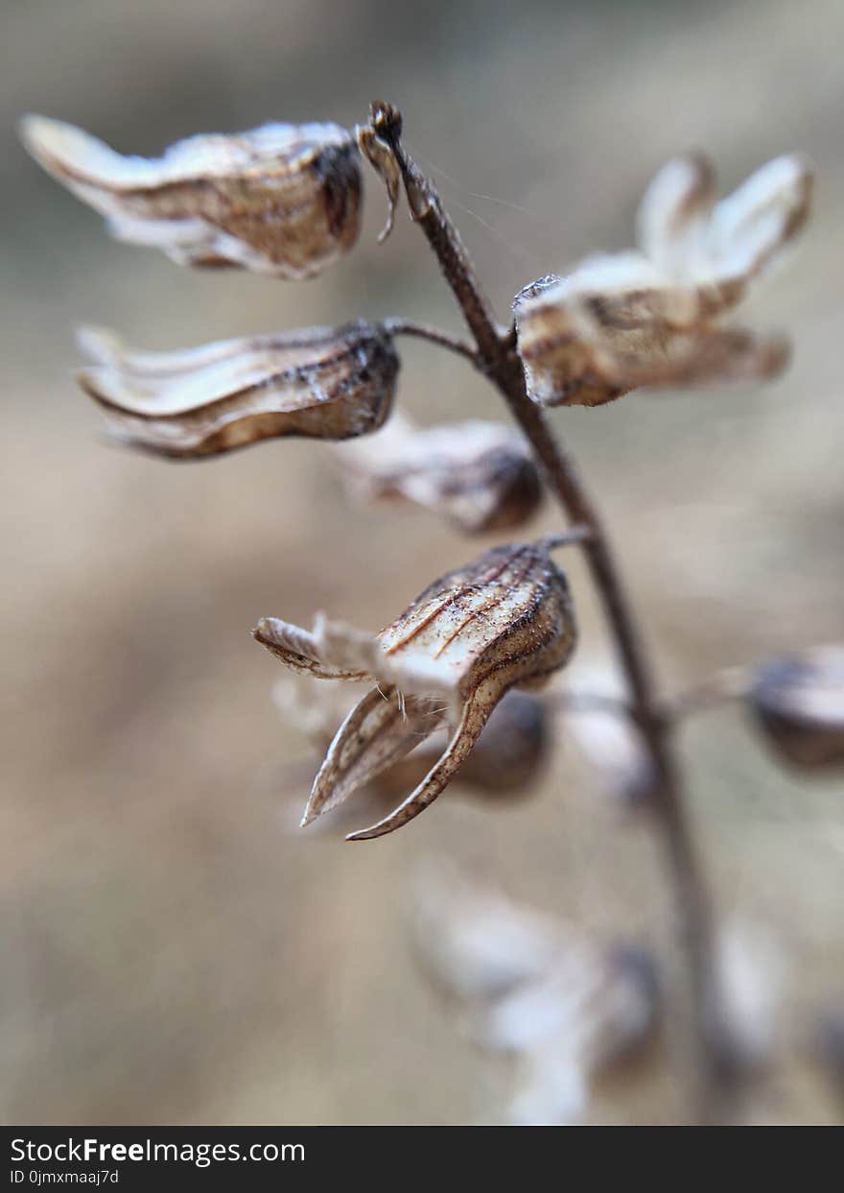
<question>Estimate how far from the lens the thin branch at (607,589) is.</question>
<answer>Approx. 47 mm</answer>
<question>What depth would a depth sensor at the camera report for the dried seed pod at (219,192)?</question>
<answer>Approx. 39 mm</answer>
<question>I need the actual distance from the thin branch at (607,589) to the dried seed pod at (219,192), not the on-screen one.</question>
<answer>Approx. 17 mm</answer>
